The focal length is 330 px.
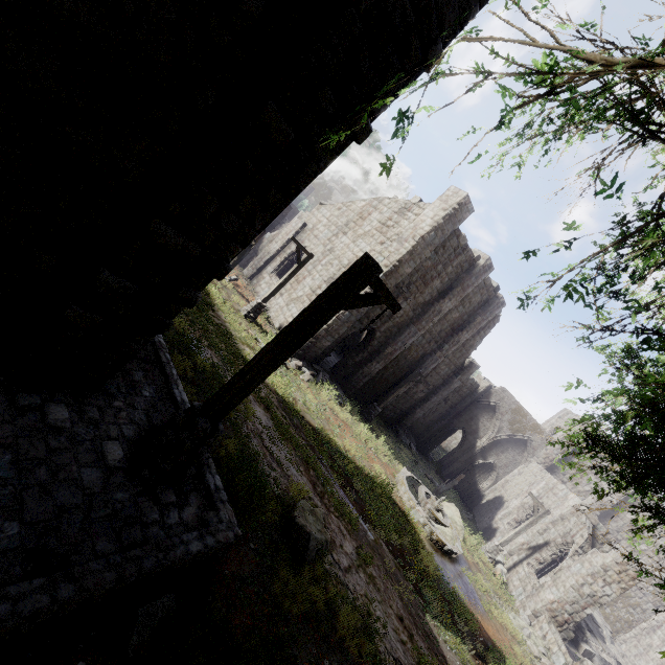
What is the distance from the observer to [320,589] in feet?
23.3

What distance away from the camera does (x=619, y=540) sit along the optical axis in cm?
2812

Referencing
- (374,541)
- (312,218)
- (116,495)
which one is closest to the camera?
(116,495)

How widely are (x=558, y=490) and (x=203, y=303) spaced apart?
2676 cm

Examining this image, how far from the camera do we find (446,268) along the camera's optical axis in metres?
19.6

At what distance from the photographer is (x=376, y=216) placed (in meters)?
20.2

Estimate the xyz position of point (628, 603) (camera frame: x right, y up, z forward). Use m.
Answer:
(24.46, -22.35, 27.53)

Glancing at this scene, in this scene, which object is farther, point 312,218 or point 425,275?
point 312,218

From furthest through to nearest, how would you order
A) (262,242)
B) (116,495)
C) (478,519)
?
(478,519)
(262,242)
(116,495)

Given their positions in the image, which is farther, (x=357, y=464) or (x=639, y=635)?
(x=639, y=635)

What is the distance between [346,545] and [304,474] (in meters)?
2.23

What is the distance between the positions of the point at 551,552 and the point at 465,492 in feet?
40.3

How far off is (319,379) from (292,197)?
1406cm

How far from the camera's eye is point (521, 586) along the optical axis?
61.7 feet

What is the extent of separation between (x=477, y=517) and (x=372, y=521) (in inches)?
892

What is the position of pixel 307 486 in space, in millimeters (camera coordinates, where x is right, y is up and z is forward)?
(-687, -4336, 9437)

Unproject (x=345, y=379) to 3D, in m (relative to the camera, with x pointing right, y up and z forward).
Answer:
(0.87, -3.02, 21.89)

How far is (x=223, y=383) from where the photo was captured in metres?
10.5

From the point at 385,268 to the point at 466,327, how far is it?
949 centimetres

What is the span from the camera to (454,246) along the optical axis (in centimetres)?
1878

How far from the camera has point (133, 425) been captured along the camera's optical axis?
18.9 ft

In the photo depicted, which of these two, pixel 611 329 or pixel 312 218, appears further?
pixel 312 218

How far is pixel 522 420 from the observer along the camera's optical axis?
30.4 meters
